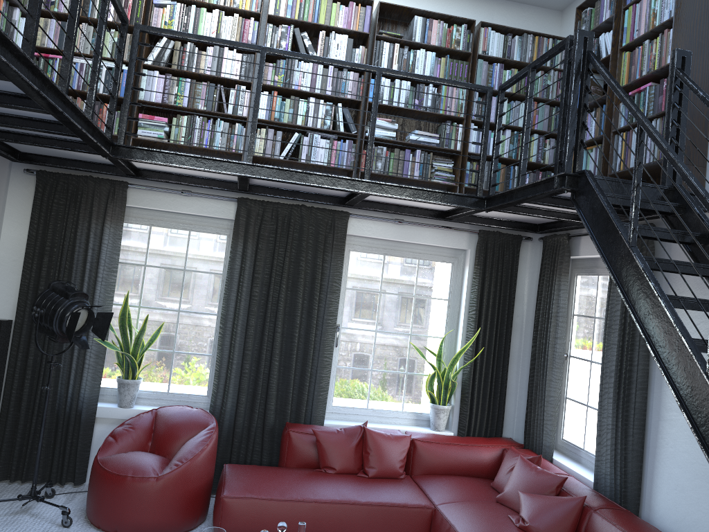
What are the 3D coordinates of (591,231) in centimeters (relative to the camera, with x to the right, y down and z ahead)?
(124, -5, 321)

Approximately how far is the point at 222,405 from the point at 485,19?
408cm

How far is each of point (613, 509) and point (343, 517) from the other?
66.4 inches

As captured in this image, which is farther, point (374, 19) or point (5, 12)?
point (374, 19)

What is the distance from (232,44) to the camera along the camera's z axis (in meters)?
4.24

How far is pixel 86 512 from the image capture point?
13.5ft

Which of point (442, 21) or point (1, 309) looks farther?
point (442, 21)

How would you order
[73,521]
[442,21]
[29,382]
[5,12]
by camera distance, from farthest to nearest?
[442,21] > [29,382] > [73,521] > [5,12]

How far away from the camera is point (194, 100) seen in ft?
15.9

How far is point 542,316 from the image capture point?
5126 millimetres

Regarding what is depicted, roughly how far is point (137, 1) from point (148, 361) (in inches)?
114

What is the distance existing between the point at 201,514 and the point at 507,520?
2.05 metres

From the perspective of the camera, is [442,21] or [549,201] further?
[442,21]

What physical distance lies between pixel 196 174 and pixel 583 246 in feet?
10.2

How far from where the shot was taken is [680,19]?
12.0ft

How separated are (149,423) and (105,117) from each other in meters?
2.35

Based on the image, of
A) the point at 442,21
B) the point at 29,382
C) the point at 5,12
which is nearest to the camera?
the point at 5,12

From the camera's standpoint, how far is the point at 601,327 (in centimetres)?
473

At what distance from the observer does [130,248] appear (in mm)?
5082

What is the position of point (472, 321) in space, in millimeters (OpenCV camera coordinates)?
(1025, 698, 5327)

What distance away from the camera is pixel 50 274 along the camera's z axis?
187 inches

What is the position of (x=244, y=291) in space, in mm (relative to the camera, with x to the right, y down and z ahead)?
(-888, 404, 4967)

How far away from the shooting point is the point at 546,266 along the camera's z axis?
516 cm
